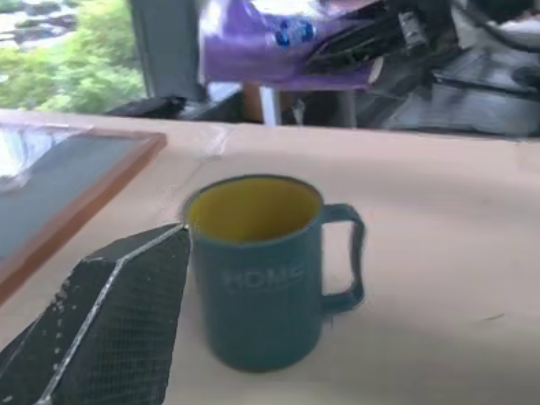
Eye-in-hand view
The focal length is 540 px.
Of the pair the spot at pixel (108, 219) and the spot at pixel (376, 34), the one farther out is the spot at pixel (108, 219).
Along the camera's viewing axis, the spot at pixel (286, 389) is 12.8 inches out.
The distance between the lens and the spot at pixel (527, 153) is 24.5 inches.
